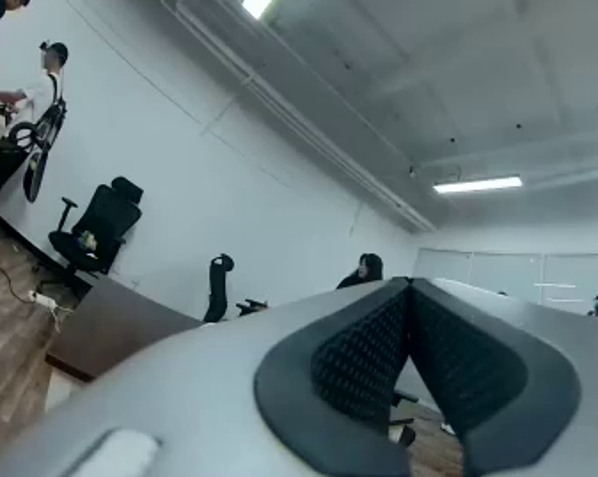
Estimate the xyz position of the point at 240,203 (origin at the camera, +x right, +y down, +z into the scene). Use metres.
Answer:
(-0.708, -0.404, 3.394)

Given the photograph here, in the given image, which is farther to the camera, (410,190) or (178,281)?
(410,190)

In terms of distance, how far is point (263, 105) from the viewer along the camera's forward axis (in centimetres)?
335.5

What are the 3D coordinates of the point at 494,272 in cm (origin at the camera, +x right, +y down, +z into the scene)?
(266.4, 66.4, 324.3)

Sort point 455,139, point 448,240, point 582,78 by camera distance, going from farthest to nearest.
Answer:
point 448,240
point 455,139
point 582,78

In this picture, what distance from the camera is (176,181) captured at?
9.986ft

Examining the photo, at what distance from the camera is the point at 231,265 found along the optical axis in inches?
123.58

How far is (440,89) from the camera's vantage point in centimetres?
260.3

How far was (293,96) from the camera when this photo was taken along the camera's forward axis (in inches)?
134.69

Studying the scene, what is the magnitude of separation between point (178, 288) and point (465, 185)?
353.4cm

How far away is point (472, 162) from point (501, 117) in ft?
3.72

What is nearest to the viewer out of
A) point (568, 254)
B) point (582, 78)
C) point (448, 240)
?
point (582, 78)

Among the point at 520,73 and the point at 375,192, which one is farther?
the point at 375,192

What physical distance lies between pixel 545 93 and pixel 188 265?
14.719ft

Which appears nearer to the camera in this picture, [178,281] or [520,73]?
[520,73]

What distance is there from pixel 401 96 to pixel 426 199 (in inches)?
87.03

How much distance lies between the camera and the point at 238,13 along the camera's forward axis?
2457 millimetres

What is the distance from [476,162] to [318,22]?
320.9cm

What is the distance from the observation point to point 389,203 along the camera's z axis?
405.5 centimetres

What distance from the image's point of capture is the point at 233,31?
112.94 inches

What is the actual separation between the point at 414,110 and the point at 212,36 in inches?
108.80

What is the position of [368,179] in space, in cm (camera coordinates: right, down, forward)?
(93.1, -79.3, 360.8)

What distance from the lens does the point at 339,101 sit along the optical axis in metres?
3.49
